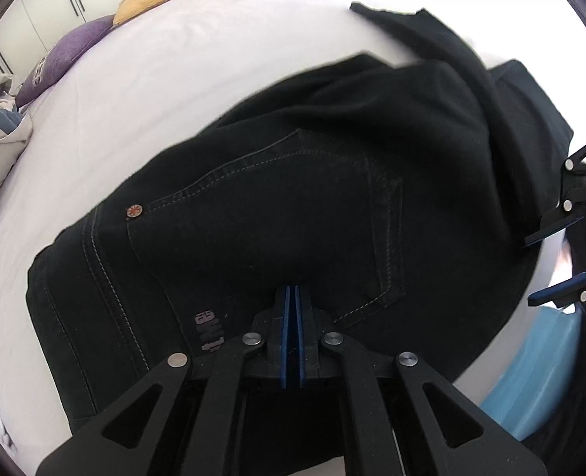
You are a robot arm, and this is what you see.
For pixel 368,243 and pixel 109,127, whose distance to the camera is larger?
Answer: Pixel 109,127.
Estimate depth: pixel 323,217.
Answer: 4.6 inches.
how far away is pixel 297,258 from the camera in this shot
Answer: 4.5 inches.
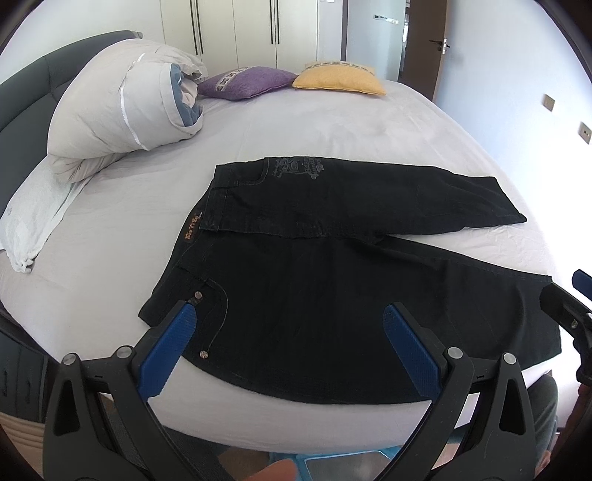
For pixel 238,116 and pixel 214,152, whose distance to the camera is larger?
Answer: Pixel 238,116.
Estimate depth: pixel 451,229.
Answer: 13.9 inches.
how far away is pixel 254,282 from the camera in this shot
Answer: 11.7 inches.
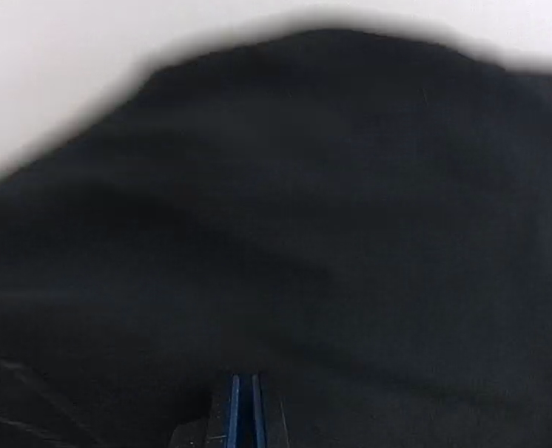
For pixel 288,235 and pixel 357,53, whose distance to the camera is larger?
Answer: Pixel 357,53.
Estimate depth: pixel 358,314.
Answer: 5.2 inches.
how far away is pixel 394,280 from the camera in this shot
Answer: 5.4 inches.
